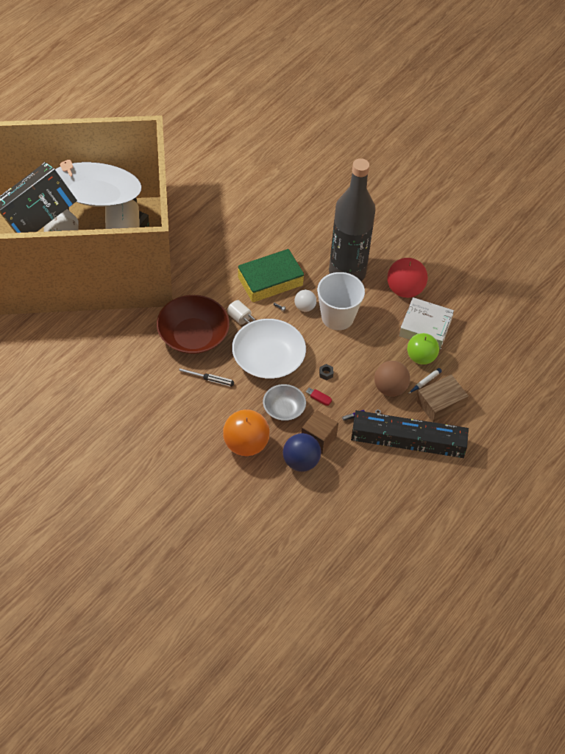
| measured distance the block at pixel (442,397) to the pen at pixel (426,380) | 0.07 meters |
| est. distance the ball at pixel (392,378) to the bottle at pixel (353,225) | 0.30 meters |
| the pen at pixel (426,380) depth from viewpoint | 2.34 meters |
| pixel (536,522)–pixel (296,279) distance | 0.67 meters |
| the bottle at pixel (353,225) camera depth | 2.34 meters |
